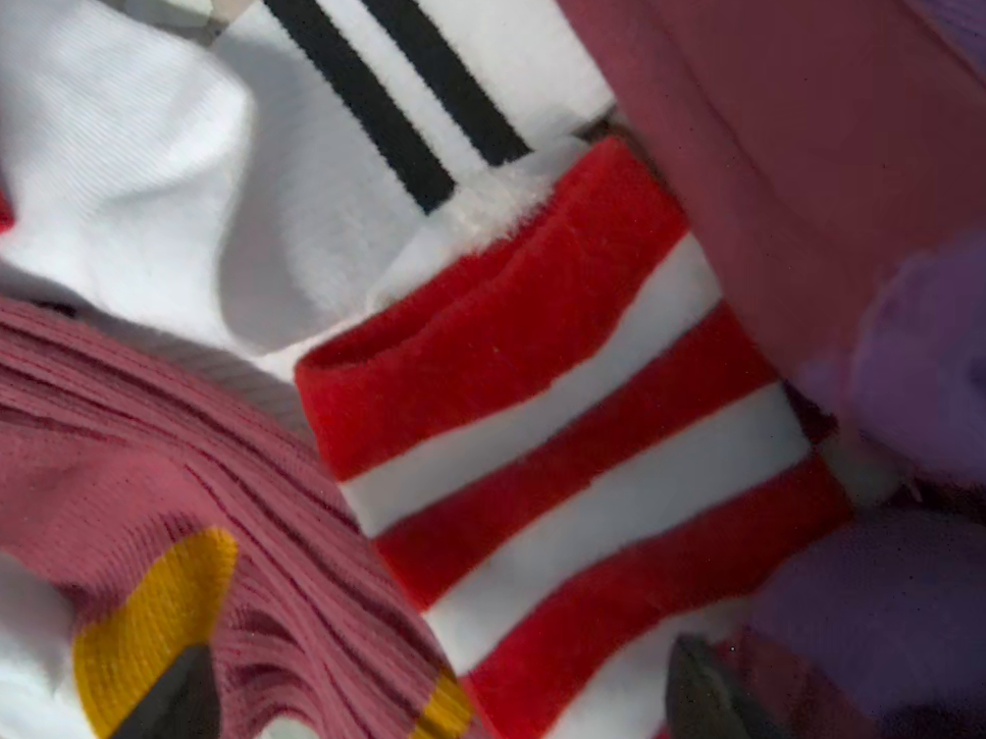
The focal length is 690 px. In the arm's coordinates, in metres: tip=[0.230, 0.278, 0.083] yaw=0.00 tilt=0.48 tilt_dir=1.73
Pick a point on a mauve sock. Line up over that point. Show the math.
Mauve sock: pixel (287, 551)
Spot straight below the gripper: (441, 573)
Error right in the picture ≈ -0.035 m
Error up in the picture ≈ -0.005 m (as if seen from straight overhead; perspective puts the point's pixel above the landing spot)
Picture right, in the arm's axes = (cos(yaw), sin(yaw)) = (cos(0.00), sin(0.00)) = (1.000, 0.000)
Picture up, in the arm's axes = (-sin(yaw), cos(yaw)) = (0.000, 1.000)
Move = error right × picture right + error up × picture up = -0.035 × (1.000, 0.000) + (-0.005) × (0.000, 1.000) = (-0.035, -0.005) m
New position = tip + move = (0.230, 0.278) + (-0.035, -0.005) = (0.195, 0.273) m
Length of the move = √((-0.035)² + (-0.005)²) = 0.035 m
Lined up to begin with (within 0.02 m)? 0.035 ≥ 0.02, so no
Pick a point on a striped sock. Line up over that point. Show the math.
Striped sock: pixel (560, 480)
Spot straight below the gripper: (441, 573)
Error right in the picture ≈ 0.022 m
Error up in the picture ≈ 0.016 m
Picture right, in the arm's axes = (cos(yaw), sin(yaw)) = (cos(0.00), sin(0.00)) = (1.000, 0.000)
Picture up, in the arm's axes = (-sin(yaw), cos(yaw)) = (0.000, 1.000)
Move = error right × picture right + error up × picture up = 0.022 × (1.000, 0.000) + 0.016 × (0.000, 1.000) = (0.022, 0.016) m
New position = tip + move = (0.230, 0.278) + (0.022, 0.016) = (0.252, 0.294) m
Length of the move = √(0.022² + 0.016²) = 0.027 m
Lined up to begin with (within 0.02 m)? 0.027 ≥ 0.02, so no
